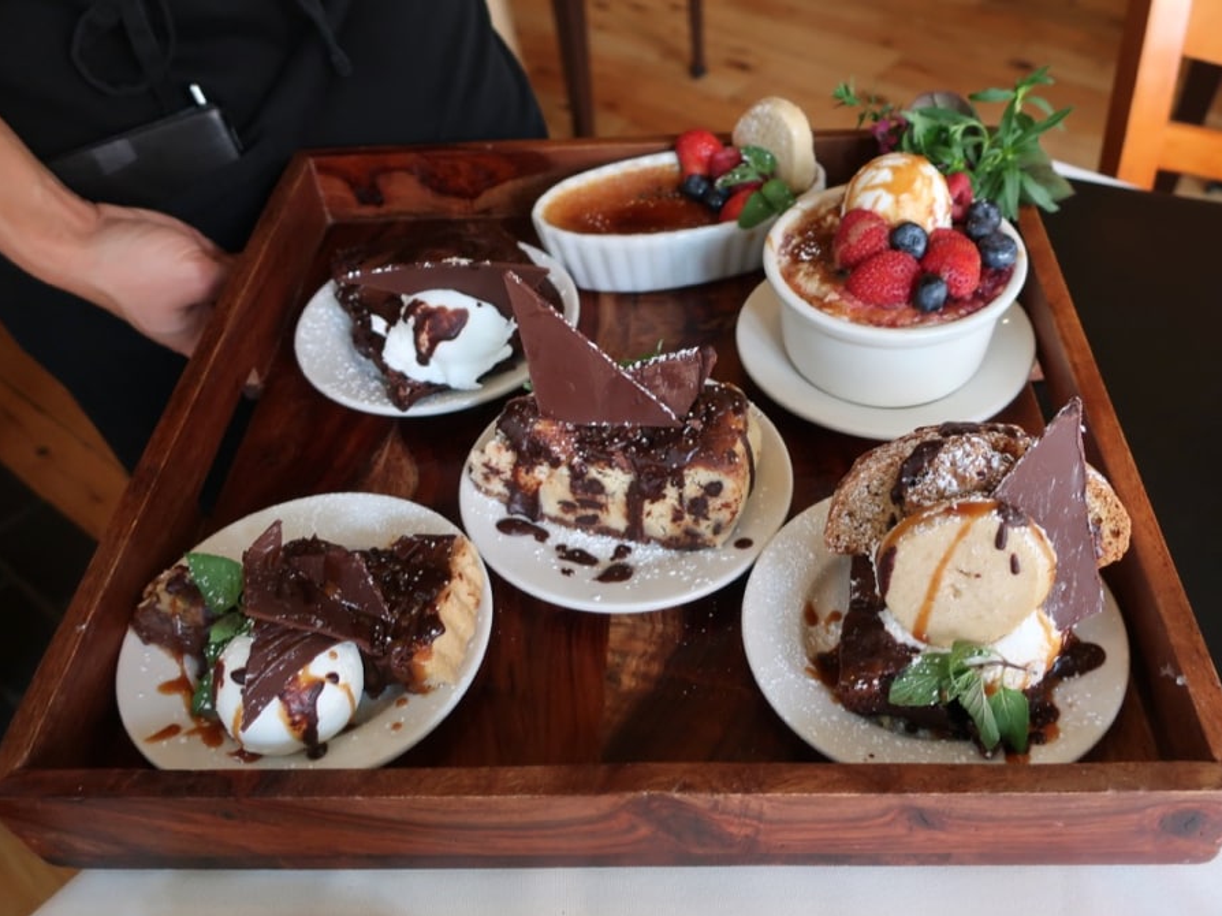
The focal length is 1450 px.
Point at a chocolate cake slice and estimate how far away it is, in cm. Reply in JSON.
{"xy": [621, 440], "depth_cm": 67.2}
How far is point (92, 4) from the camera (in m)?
0.79
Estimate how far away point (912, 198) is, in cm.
72.3
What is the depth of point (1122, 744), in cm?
59.3
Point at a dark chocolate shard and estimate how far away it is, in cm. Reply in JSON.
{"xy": [1060, 514], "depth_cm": 56.7}
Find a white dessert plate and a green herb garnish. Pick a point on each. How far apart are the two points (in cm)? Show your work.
White dessert plate: at (372, 717), depth: about 62.0 cm
Green herb garnish: at (975, 140), depth: about 78.2 cm
Difference in the image plane: about 40.6 cm
Depth difference = 78.2 - 62.0 = 16.2 cm
Straight-line distance = sqrt(difference in the image plane^2 + depth difference^2) = sqrt(40.6^2 + 16.2^2) = 43.7 cm
